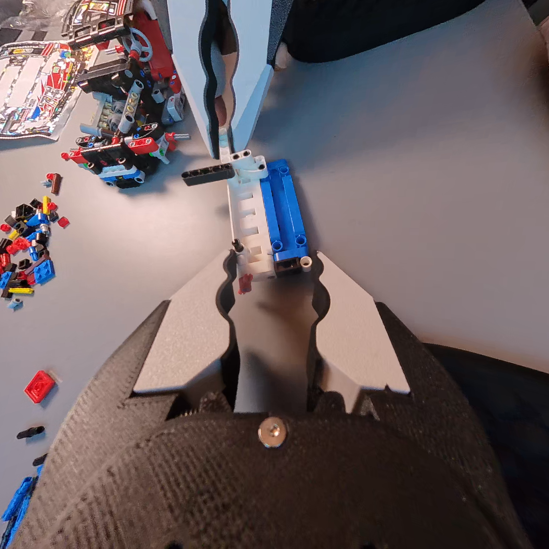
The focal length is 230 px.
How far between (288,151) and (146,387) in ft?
0.630

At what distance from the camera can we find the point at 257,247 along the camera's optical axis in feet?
0.517

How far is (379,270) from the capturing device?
5.79 inches

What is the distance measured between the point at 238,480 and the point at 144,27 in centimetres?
32.7

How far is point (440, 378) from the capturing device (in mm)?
65

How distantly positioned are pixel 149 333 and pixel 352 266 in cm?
12.2

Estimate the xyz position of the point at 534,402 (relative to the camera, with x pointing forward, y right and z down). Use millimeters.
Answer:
(98, 110, 54)

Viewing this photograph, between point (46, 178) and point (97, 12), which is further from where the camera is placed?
point (46, 178)

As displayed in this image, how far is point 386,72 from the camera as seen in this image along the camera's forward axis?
196mm

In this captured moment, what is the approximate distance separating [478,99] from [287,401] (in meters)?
0.250

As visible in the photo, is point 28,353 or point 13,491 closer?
point 13,491

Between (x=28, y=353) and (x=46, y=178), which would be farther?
(x=46, y=178)

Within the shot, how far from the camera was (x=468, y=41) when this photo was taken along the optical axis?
0.615ft

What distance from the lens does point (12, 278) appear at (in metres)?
0.208

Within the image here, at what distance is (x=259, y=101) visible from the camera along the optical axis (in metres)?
0.159

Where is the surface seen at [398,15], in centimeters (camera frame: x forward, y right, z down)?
(19.4, 10.5, -21.9)

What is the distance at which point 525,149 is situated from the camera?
0.493 feet

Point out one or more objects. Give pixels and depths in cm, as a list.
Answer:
- sticker sheet [29,89]: 29.2 cm
- grey table [416,178]: 16.1 cm
